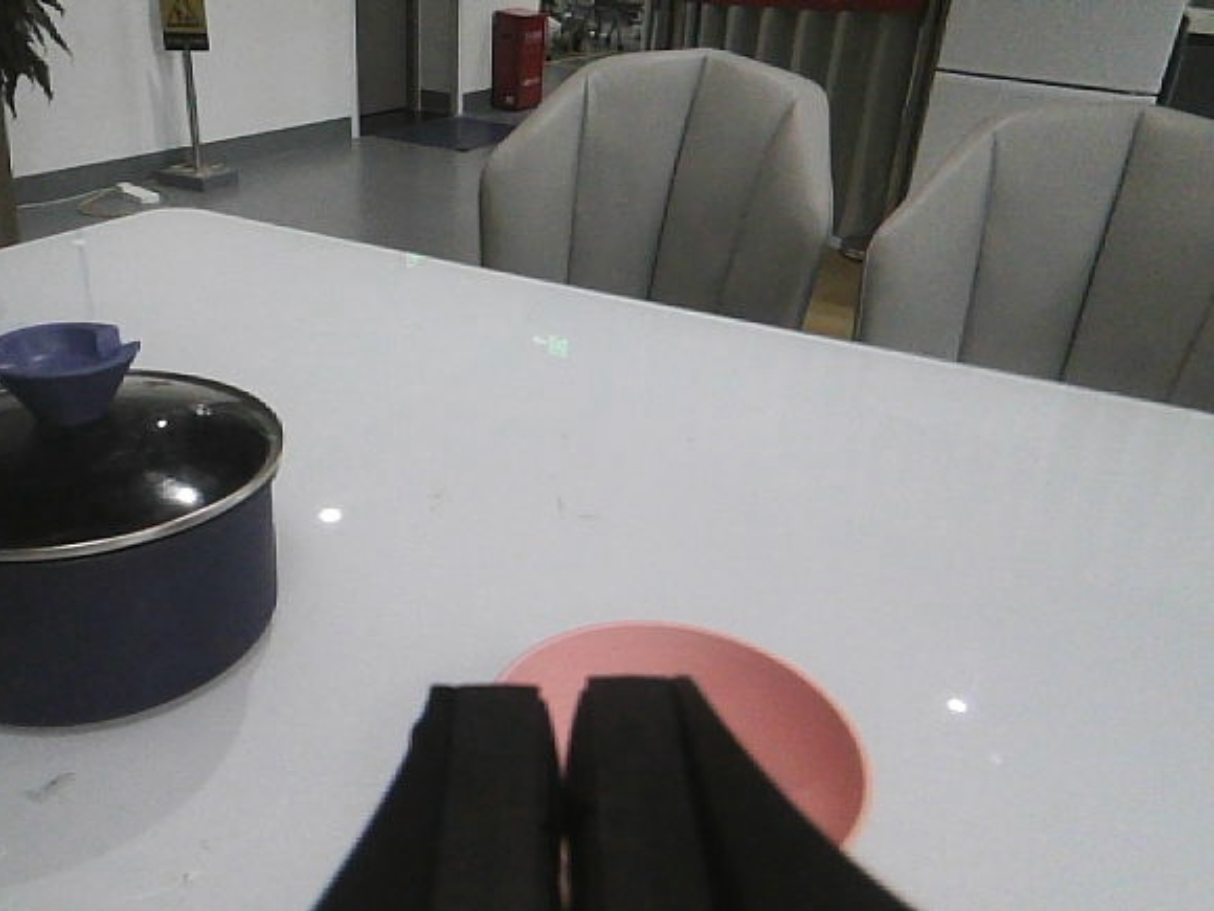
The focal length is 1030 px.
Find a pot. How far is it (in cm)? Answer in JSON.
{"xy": [76, 522], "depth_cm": 39.4}
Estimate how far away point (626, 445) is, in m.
0.691
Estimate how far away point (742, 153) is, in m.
1.338
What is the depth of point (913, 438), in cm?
72.2
